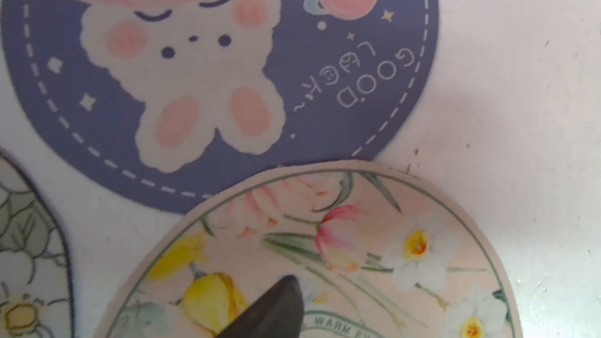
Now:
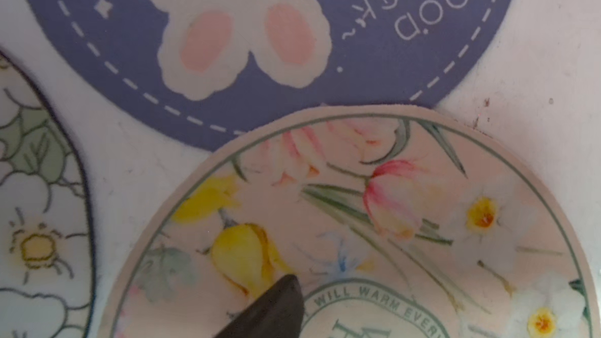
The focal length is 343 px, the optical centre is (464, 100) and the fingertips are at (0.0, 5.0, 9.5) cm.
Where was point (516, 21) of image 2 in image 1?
[436, 85]
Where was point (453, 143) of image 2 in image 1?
[389, 187]
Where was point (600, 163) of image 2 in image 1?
[511, 192]
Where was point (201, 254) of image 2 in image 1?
[174, 305]
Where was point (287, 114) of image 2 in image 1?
[248, 177]
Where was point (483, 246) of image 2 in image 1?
[419, 270]
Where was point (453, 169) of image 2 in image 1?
[391, 208]
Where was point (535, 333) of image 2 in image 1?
out of view
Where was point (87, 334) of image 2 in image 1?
out of view
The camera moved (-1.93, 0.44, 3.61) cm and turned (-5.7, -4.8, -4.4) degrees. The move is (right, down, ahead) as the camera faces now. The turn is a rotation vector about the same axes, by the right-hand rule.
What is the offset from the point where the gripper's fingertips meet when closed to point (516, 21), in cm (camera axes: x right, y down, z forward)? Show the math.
Same point in image 1: (436, 85)
Lens distortion: small
Without the rotation = (436, 85) rotated by (5.7, 4.8, 4.4) degrees = (467, 50)
Parallax in x = 467 − 516 = -49 px
Pixels from centre = 467 − 464 = 3 px
Depth = (focal length × move right − pixels from centre × move ahead) ÷ parallax = (343 × (-1.93) − 3 × 3.61) ÷ (-49) = (-661.99 − 10.83) ÷ (-49) = -672.82 ÷ (-49) = 13.7 cm
Right of the camera ≈ 2.1 cm
Down from the camera ≈ -3.0 cm
From the fingertips = (right, down, depth) − fingertips = (2.1, -3.0, 13.7) − (0.0, 5.0, 9.5) = (2.1, -8.0, 4.2) cm
Would the fingertips close on that exact spot? no
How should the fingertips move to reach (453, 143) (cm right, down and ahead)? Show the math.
Same point in image 1: (389, 187)
Lens distortion: small
Without the rotation = (389, 187) rotated by (5.7, 4.8, 4.4) degrees = (415, 146)
Parallax in x = 415 − 453 = -38 px
Pixels from centre = 415 − 464 = -49 px
Depth = (focal length × move right − pixels from centre × move ahead) ÷ parallax = (343 × (-1.93) − (-49) × 3.61) ÷ (-38) = (-661.99 − (-176.89)) ÷ (-38) = -485.1 ÷ (-38) = 12.8 cm
Right of the camera = (x − centre x) × depth ÷ focal length = (453 − 464) × 12.8 ÷ 343 = -0.4 cm
Down from the camera = (y − centre y) × depth ÷ focal length = (143 − 100) × 12.8 ÷ 343 = 1.6 cm
From the fingertips = (right, down, depth) − fingertips = (-0.4, 1.6, 12.8) − (0.0, 5.0, 9.5) = (-0.4, -3.4, 3.3) cm
Would the fingertips close on that exact spot? no
